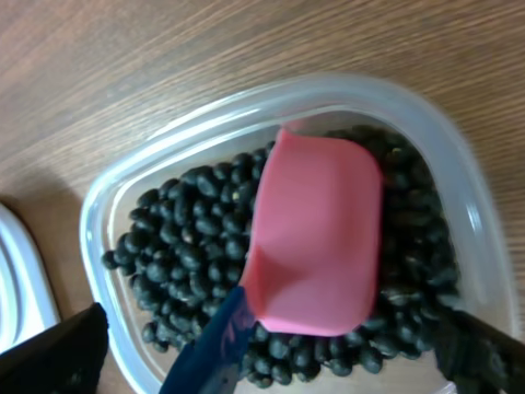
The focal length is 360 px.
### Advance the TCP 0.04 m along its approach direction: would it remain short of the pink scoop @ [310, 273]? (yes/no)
no

